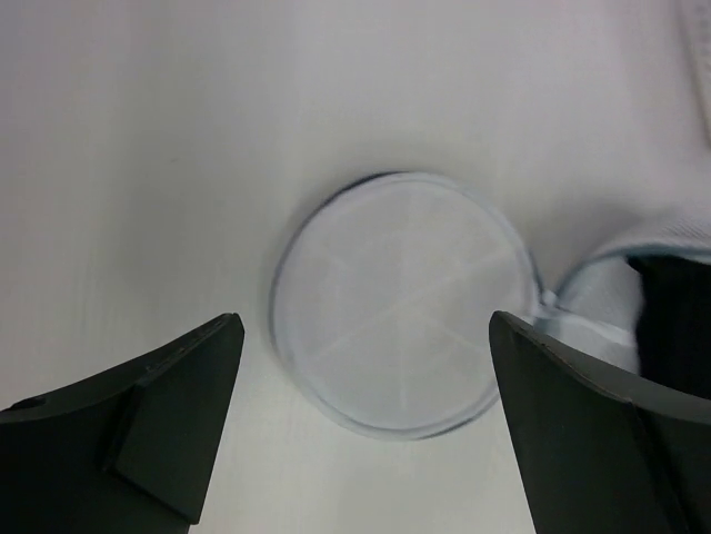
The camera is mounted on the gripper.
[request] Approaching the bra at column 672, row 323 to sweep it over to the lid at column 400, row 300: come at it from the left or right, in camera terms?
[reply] Right
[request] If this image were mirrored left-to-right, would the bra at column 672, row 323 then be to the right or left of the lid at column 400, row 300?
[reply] Left
